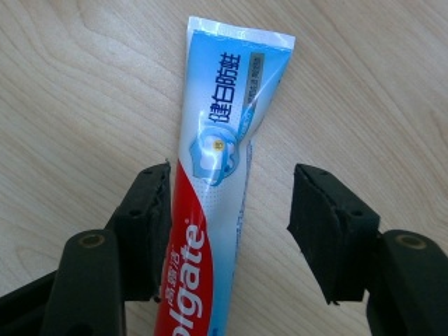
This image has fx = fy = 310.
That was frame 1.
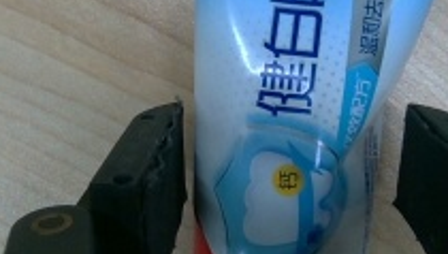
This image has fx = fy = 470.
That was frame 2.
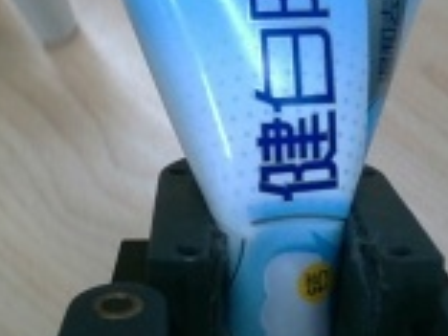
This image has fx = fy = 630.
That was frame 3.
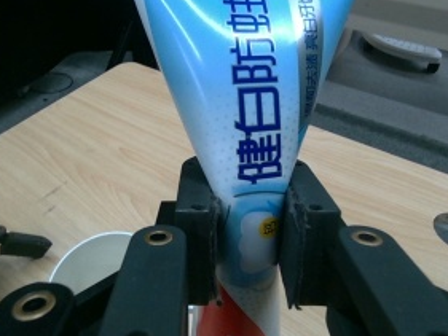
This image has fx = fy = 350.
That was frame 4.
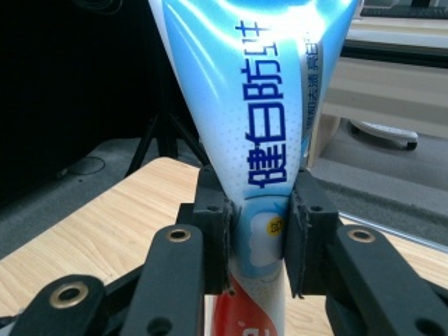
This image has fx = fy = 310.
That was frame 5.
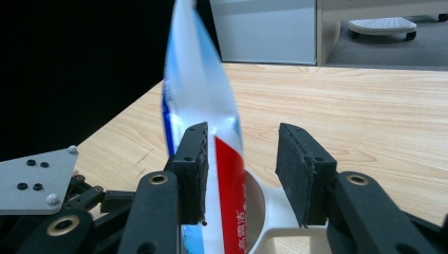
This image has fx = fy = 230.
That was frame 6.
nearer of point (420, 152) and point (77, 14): point (420, 152)
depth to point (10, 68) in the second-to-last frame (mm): 1172
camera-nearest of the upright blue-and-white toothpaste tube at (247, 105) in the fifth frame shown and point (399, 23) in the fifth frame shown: upright blue-and-white toothpaste tube at (247, 105) in the fifth frame shown
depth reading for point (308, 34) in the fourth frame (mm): 75
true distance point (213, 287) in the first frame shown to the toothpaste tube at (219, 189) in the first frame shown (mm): 47
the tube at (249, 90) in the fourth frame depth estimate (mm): 75
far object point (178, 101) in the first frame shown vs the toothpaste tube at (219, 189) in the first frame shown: point (178, 101) in the first frame shown
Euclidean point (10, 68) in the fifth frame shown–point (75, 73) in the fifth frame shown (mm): 282
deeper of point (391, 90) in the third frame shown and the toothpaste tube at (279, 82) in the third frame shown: point (391, 90) in the third frame shown
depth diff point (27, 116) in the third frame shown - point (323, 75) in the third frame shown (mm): 170
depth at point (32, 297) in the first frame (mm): 59
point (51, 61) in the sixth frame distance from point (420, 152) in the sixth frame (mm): 1392
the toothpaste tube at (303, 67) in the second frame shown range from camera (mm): 86
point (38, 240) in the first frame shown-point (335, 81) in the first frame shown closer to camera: point (38, 240) in the first frame shown
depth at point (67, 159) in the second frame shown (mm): 117
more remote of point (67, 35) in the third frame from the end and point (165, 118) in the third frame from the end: point (67, 35) in the third frame from the end
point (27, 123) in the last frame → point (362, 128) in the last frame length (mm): 1366
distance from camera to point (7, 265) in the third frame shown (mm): 233
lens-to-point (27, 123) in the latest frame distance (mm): 1082
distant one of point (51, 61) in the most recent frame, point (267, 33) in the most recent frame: point (267, 33) in the most recent frame
